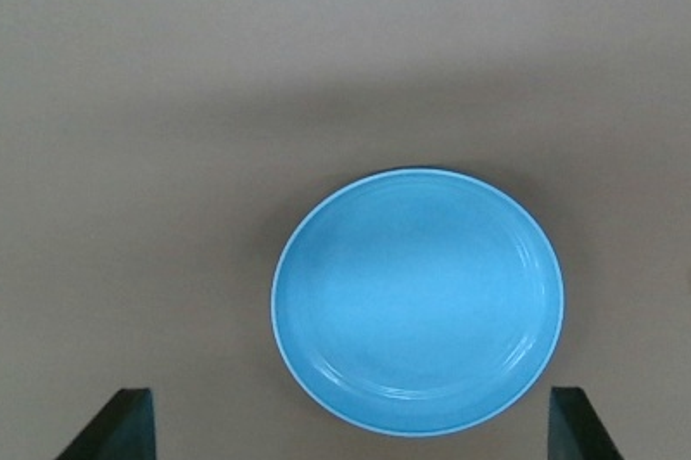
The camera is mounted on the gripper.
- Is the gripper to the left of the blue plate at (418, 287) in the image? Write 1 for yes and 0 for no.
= 1
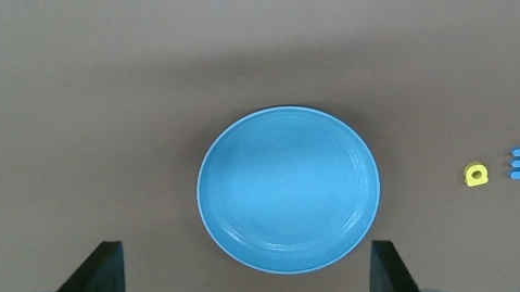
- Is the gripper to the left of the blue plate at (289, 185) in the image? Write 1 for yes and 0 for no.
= 1
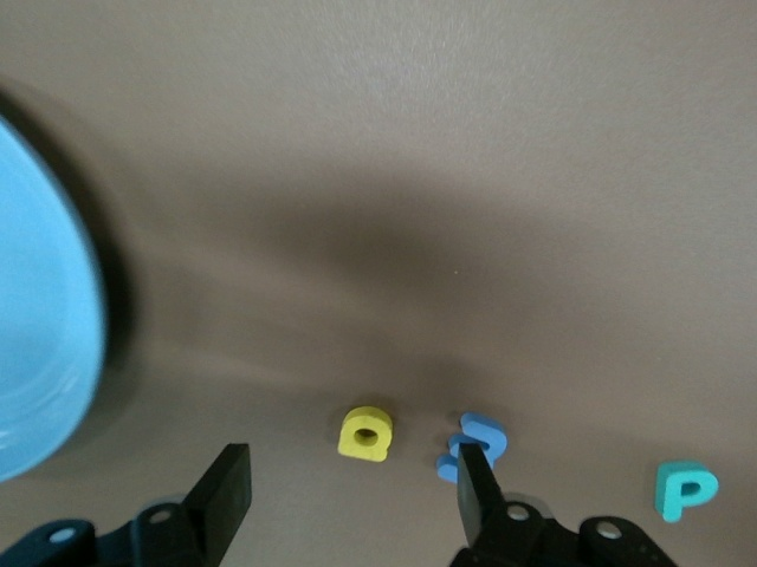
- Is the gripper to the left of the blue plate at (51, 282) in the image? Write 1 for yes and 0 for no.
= 0
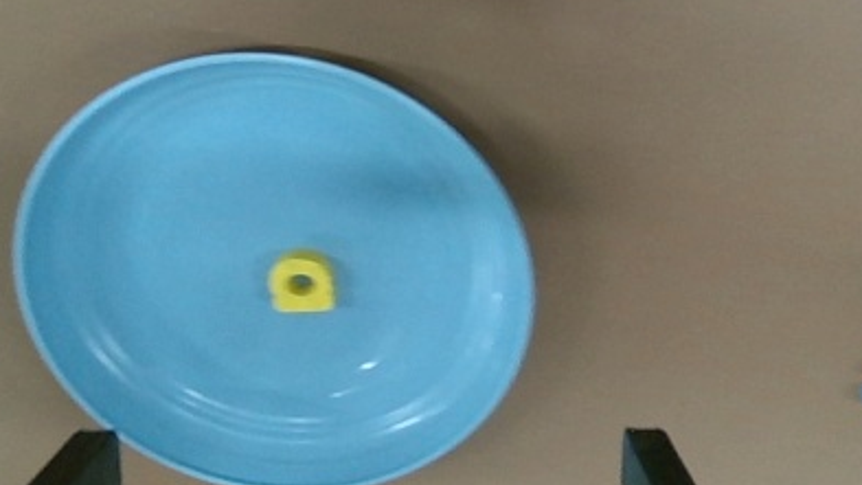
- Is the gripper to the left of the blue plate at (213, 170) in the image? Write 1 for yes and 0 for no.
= 0
